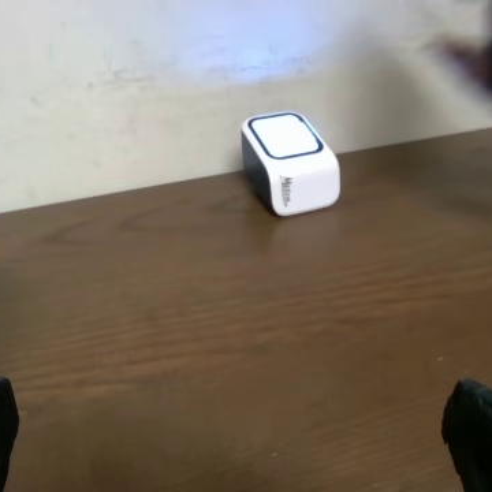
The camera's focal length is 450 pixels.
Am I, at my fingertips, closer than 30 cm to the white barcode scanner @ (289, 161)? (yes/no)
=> No.
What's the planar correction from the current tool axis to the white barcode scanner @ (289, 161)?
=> Right by 6.8 cm / down by 6.1 cm.
